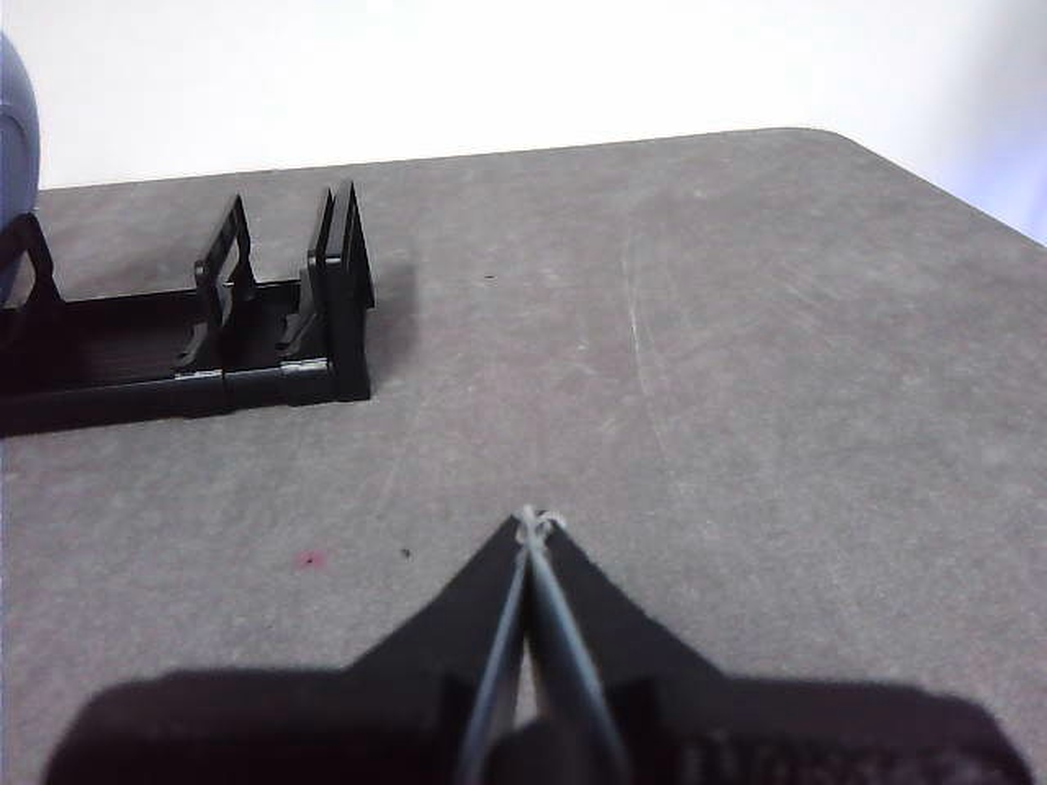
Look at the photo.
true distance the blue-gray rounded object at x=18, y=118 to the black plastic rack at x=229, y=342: 6.0 inches
